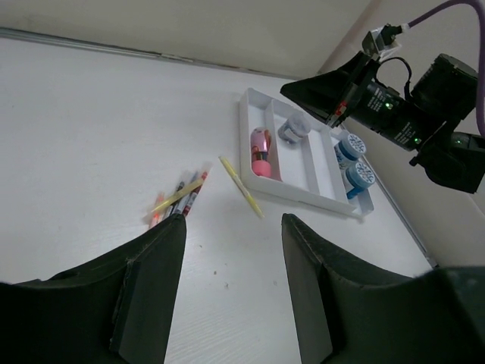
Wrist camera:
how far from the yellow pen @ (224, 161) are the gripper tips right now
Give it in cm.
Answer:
44.4 cm
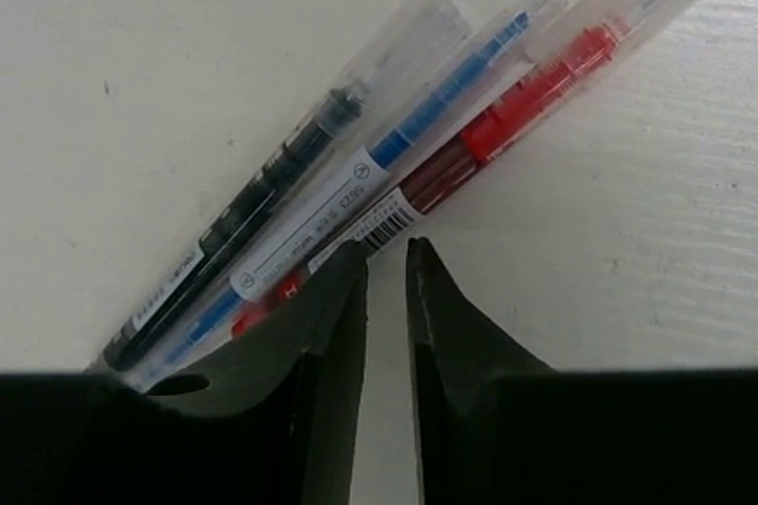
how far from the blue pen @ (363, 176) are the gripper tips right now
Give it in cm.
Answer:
1.8 cm
